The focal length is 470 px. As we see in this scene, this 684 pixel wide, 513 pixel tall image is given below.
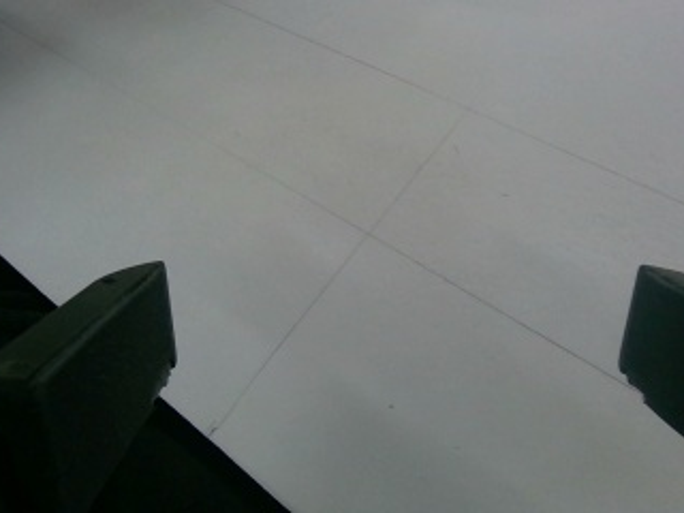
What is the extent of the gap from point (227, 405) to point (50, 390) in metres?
0.137

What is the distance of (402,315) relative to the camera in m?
0.198

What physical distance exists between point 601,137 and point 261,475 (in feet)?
0.727

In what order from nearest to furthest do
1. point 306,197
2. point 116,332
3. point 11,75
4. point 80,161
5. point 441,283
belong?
point 116,332 → point 441,283 → point 306,197 → point 80,161 → point 11,75

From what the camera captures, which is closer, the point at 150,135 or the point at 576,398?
the point at 576,398

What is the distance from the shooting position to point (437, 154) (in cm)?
23.5

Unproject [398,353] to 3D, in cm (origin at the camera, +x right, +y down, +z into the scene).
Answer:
(2.3, 4.0, 19.1)

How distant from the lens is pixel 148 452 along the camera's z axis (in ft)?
0.600

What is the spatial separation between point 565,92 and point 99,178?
252 mm

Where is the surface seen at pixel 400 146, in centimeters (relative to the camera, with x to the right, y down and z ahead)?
(3.0, -5.7, 23.9)

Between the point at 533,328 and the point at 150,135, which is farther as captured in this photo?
the point at 150,135

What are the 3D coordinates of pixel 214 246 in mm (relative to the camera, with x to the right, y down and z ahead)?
(-60, -5, 222)

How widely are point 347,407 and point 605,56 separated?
0.236 m

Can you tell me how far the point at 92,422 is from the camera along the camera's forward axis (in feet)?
0.220

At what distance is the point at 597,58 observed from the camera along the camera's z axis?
0.255 m

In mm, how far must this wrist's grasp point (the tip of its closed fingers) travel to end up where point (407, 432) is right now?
90

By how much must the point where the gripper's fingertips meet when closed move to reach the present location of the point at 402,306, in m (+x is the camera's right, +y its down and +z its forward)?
(0.015, 0.015, 0.088)

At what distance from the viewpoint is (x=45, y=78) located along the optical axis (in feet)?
0.946

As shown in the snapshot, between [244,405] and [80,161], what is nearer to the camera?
[244,405]

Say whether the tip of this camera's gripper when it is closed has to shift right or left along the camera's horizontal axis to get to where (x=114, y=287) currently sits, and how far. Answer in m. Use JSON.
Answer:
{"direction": "left", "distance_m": 0.051}

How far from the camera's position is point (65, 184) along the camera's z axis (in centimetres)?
24.8

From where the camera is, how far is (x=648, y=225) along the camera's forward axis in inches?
8.11

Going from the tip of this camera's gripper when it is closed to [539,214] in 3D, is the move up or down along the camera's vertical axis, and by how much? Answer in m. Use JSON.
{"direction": "up", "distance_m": 0.026}

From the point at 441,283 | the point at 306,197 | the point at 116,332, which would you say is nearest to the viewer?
the point at 116,332

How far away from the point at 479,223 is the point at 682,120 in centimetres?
12.2

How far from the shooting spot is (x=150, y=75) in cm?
28.1

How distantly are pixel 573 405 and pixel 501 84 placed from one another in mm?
170
